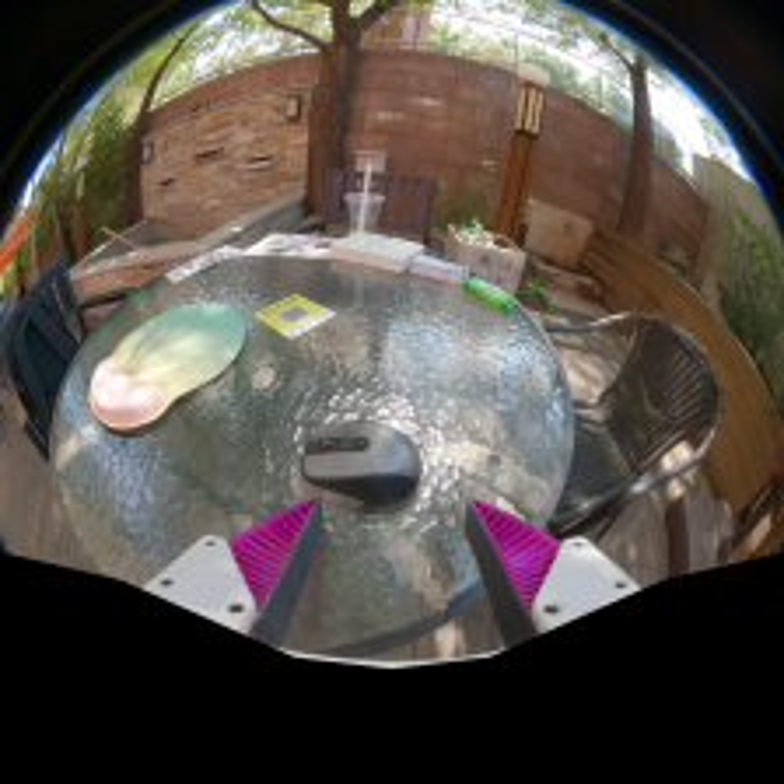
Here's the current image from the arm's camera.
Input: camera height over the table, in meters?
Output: 0.215 meters
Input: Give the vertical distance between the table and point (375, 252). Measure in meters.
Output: 0.028 meters
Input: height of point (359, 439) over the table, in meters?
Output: 0.030 meters
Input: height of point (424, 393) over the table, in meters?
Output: 0.000 meters
